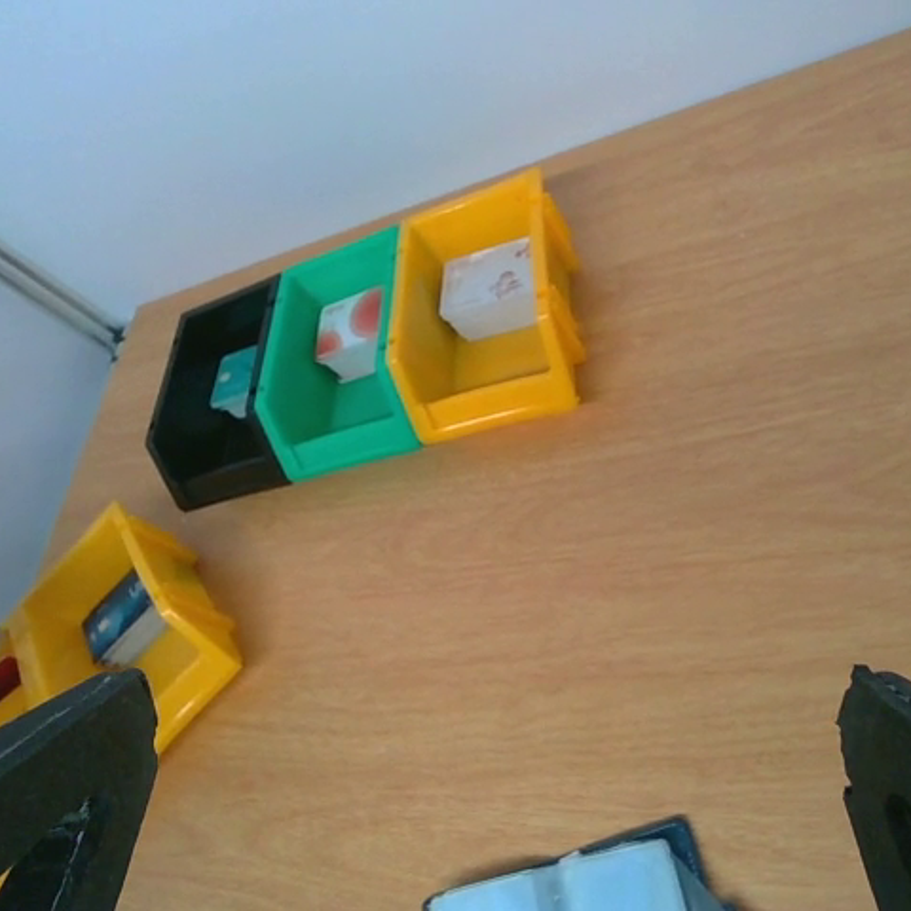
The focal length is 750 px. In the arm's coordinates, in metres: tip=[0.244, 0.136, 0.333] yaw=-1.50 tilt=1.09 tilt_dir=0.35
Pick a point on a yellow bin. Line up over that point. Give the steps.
Yellow bin: at (467, 397)
Going straight down, the gripper lands at: (824, 863)
Gap right in the image ≈ -0.163 m
Gap up in the image ≈ 0.279 m
Image right, in the arm's axes = (cos(yaw), sin(yaw)) = (cos(-1.50), sin(-1.50)) = (0.071, -0.997)
Image up, in the arm's axes = (-sin(yaw), cos(yaw)) = (0.997, 0.071)
Move = gap right × image right + gap up × image up = -0.163 × (0.071, -0.997) + 0.279 × (0.997, 0.071) = (0.267, 0.182) m
Goal = tip + move = (0.244, 0.136) + (0.267, 0.182) = (0.511, 0.318) m
Length of the move = √(0.267² + 0.182²) = 0.323 m
Already lined up (within 0.02 m)? 0.323 ≥ 0.02, so no
